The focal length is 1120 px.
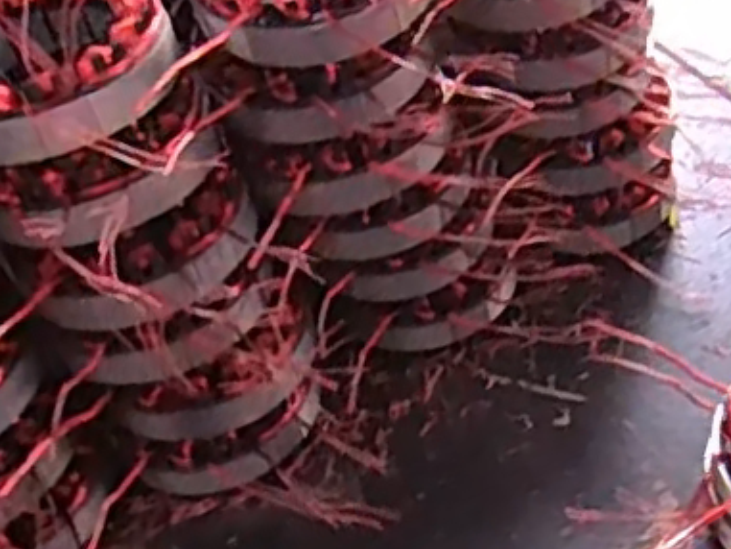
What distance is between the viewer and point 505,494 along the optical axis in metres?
0.447

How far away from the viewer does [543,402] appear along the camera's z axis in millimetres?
474

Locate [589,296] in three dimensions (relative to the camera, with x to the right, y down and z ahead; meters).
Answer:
(0.104, 0.010, 0.508)

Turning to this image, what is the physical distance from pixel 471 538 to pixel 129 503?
0.144 meters

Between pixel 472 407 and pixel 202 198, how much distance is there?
0.151m

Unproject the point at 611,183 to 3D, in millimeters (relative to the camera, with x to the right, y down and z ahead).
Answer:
(109, -41, 488)

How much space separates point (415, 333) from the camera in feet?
1.617

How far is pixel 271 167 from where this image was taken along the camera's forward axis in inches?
16.53

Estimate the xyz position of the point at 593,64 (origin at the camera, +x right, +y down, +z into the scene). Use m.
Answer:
(0.092, -0.085, 0.445)

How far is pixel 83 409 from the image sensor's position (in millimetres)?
429

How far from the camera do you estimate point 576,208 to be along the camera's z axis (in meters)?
0.507

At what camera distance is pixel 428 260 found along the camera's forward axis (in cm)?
47.2

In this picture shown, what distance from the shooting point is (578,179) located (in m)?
0.489

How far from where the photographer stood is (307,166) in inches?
16.43
